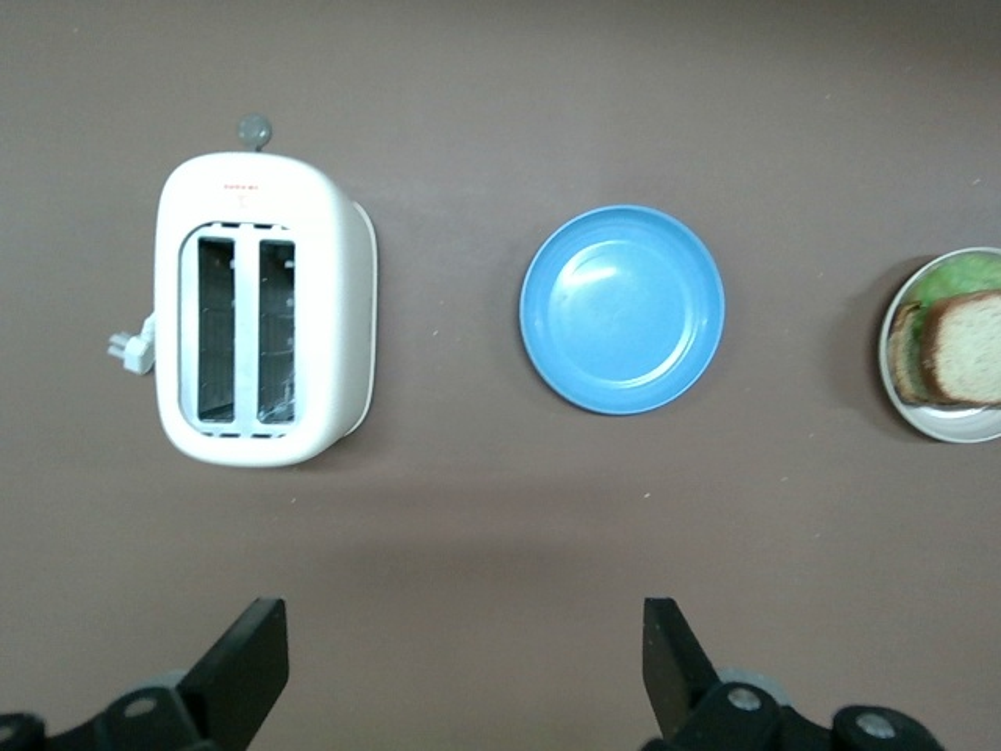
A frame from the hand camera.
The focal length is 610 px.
Operator: I'd like the distance from the camera to the crusty brown bread slice near (x=961, y=337). Tell me briefly.
Robot: Roughly 0.55 m from the viewpoint.
Operator: What depth would a depth sensor at the camera report for the blue plate? Tell me briefly.
Robot: Looks like 0.59 m.
Operator: The blue plate width? Tell me briefly.
Robot: The blue plate: about 0.20 m.
